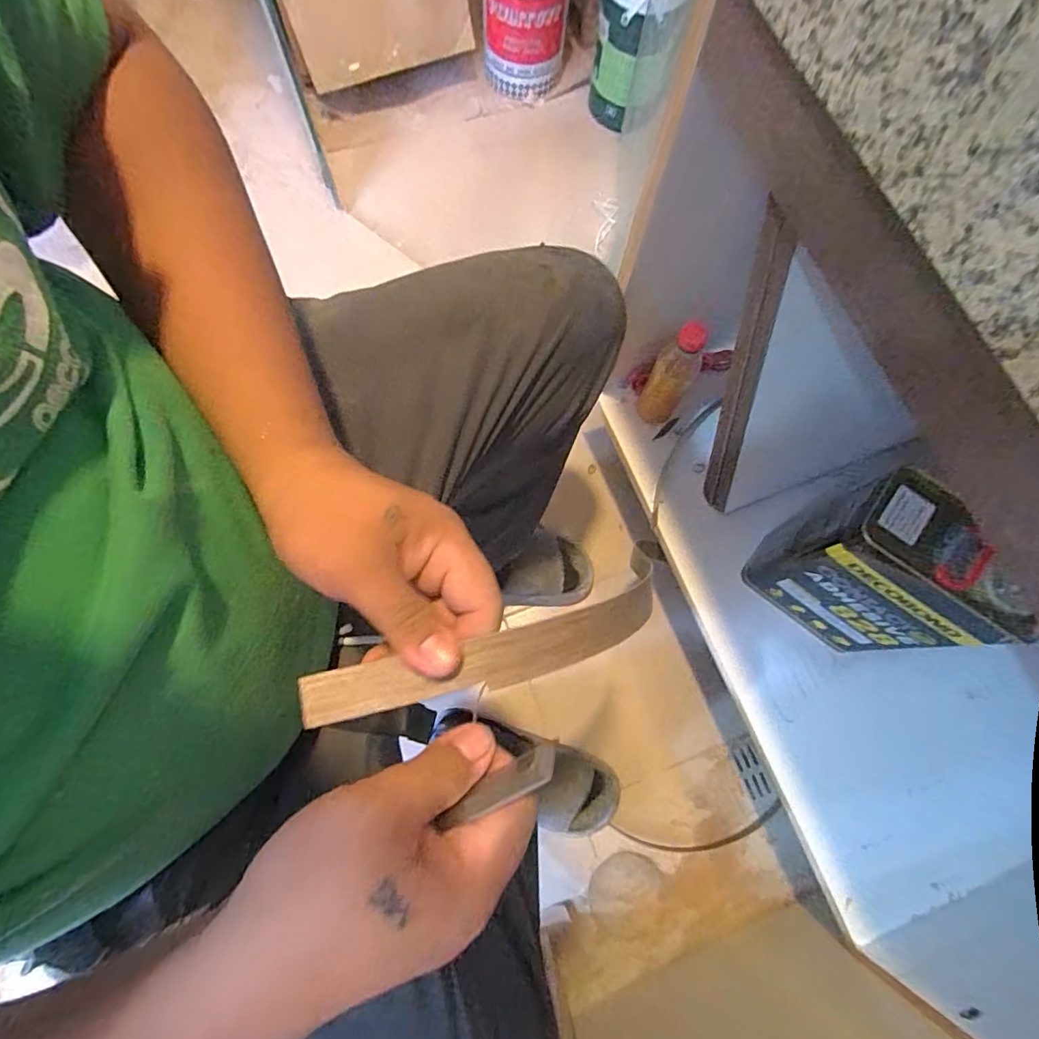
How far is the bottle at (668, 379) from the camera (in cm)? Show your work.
Opposite edges: (702, 324), (644, 422)
Actual size ≈ 14.2 cm
Size in pixels = √((702 - 644)² + (422 - 324)²) = 114 px
Focal length ≈ 520 px
Depth = focal length × actual size / size in pixels = 520 × 14.2 / 114 = 64.8 cm
